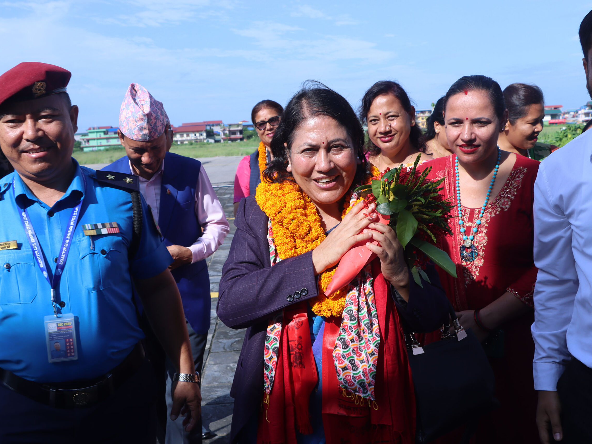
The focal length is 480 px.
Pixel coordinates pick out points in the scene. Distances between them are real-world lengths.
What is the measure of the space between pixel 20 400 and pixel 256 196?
1.33 metres

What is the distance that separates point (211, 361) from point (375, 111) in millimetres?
2859

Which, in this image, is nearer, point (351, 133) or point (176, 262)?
point (351, 133)

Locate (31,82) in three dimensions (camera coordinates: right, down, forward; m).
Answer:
(-1.07, -0.57, 1.91)

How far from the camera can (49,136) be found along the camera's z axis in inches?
78.3

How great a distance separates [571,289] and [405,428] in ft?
2.94

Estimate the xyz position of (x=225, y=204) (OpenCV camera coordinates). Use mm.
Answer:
(-2007, -514, 13608)

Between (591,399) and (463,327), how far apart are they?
86cm

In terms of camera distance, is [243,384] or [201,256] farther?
[201,256]

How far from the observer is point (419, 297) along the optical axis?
1996mm

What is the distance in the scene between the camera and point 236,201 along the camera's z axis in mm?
5407

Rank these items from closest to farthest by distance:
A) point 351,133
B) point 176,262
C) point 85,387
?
1. point 85,387
2. point 351,133
3. point 176,262

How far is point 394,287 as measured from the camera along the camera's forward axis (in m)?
2.08

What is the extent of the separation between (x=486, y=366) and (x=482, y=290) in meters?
0.71

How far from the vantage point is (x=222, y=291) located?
2.15 meters

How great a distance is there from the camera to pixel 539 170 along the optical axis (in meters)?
2.05

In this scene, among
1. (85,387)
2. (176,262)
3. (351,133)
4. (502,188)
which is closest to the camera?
(85,387)

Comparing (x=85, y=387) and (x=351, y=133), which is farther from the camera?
(x=351, y=133)

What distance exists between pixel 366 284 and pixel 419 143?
2897 mm

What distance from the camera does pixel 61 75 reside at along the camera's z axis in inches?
81.4

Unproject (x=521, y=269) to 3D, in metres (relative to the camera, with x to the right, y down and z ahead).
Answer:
(1.25, 0.26, 2.69)

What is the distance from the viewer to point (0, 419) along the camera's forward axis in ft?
6.18

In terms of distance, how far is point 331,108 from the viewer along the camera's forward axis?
2245 millimetres
